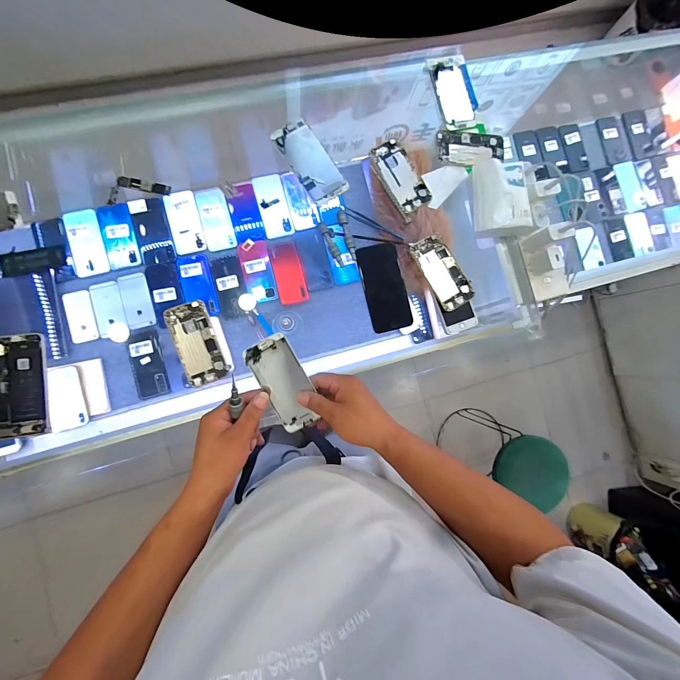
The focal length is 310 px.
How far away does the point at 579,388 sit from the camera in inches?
61.45

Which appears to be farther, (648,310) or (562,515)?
(562,515)

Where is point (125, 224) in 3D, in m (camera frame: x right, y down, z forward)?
(-0.529, -0.284, 0.751)

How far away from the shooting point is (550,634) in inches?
7.57

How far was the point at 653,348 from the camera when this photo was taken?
52.87 inches

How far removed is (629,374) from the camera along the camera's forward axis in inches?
57.75

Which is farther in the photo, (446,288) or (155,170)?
(155,170)

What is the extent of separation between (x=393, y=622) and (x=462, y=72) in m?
0.83

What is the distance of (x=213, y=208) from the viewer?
78.5 centimetres

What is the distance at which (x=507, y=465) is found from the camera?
101.7cm

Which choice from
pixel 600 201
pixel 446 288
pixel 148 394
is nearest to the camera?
pixel 446 288

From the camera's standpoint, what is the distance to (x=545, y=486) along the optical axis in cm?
100.4

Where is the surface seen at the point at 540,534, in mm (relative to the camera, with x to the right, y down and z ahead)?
(211, 205, 322)

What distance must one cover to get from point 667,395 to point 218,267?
188.0 centimetres

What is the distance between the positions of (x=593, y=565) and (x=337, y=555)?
0.25 metres

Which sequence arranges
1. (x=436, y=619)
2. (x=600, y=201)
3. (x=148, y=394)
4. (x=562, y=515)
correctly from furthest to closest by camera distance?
(x=562, y=515) → (x=600, y=201) → (x=148, y=394) → (x=436, y=619)

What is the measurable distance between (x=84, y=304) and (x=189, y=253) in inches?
10.63

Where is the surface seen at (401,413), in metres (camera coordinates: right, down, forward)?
(0.301, 0.360, 1.487)

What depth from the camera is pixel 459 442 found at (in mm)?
1450

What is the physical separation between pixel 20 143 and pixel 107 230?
1.595ft

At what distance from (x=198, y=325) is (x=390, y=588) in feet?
1.46

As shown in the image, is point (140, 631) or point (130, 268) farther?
point (130, 268)

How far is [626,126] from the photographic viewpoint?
97.4 centimetres
